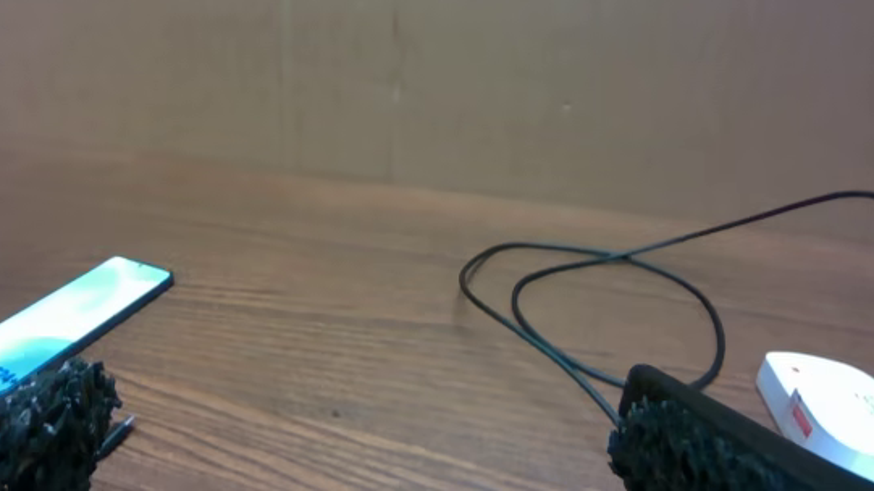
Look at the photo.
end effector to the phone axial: 23.2 cm
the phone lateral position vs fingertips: 24.2 cm left
